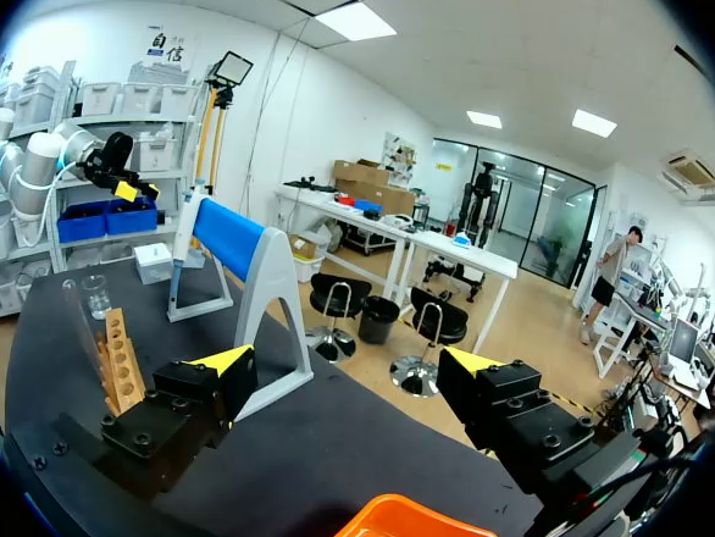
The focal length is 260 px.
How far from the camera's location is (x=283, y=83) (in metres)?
2.26

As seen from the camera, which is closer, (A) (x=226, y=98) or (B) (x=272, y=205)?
(A) (x=226, y=98)

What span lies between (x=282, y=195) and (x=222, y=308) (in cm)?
212.9

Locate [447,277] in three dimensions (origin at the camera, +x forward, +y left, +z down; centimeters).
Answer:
(335.9, -121.9, 12.9)

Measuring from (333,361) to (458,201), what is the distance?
5.15m

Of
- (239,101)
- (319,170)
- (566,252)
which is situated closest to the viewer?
(239,101)

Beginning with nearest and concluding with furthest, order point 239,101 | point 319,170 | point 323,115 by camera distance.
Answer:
point 239,101, point 323,115, point 319,170

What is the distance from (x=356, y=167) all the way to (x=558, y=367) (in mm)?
3352

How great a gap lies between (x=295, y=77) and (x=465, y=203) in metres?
2.53

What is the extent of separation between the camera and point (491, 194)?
102.72 inches

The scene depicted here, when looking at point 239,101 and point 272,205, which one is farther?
point 272,205

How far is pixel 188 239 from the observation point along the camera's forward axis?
0.38 m

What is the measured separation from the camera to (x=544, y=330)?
239.7 cm

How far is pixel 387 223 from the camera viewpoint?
189.9 cm

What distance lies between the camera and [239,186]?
8.008ft

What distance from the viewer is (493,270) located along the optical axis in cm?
143.5

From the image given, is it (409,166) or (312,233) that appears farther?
(409,166)

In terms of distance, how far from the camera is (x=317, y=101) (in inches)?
107.59

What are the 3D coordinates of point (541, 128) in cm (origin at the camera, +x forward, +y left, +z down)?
(291.7, -301.3, -221.8)

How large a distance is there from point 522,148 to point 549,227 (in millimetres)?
1757

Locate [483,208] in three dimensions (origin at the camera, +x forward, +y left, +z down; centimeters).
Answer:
(279.5, -153.5, -71.8)

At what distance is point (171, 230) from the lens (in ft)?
5.19

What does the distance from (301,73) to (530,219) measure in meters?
4.98
